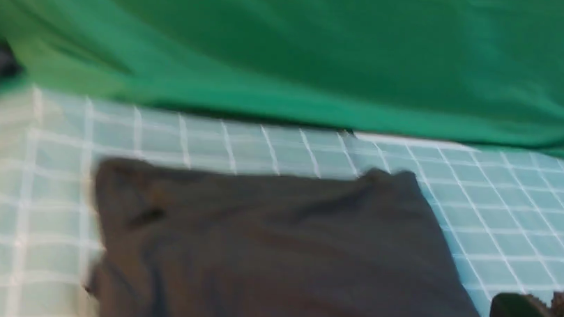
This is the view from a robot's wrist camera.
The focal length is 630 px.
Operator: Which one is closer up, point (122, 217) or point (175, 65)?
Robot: point (122, 217)
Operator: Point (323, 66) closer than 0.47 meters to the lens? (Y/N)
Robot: N
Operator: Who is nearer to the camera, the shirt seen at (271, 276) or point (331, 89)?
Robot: the shirt seen at (271, 276)
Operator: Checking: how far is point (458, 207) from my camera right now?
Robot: 0.725 meters
